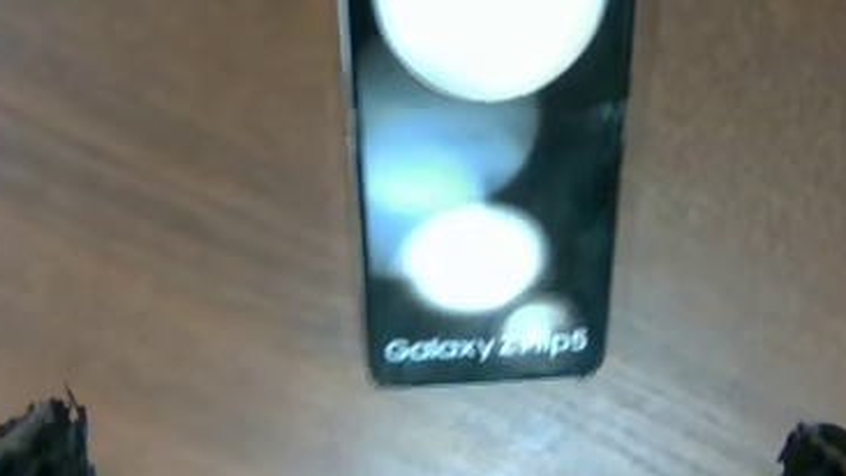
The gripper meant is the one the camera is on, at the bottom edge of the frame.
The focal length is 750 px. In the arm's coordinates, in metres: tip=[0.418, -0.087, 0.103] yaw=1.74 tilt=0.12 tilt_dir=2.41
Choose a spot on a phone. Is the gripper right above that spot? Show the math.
Phone: at (484, 100)
Where the gripper would land: (409, 168)
Gap right in the picture ≈ 0.019 m
Gap up in the picture ≈ 0.018 m
Picture right, in the arm's axes = (cos(yaw), sin(yaw)) = (cos(1.74), sin(1.74)) = (-0.168, 0.986)
Picture up, in the arm's axes = (-sin(yaw), cos(yaw)) = (-0.986, -0.168)
Move = gap right × picture right + gap up × picture up = 0.019 × (-0.168, 0.986) + 0.018 × (-0.986, -0.168) = (-0.021, 0.016) m
Target = tip + move = (0.418, -0.087) + (-0.021, 0.016) = (0.397, -0.071) m
Distance to move = √((-0.021)² + 0.016²) = 0.026 m
Lined up (within 0.02 m)? 0.026 ≥ 0.02, so no
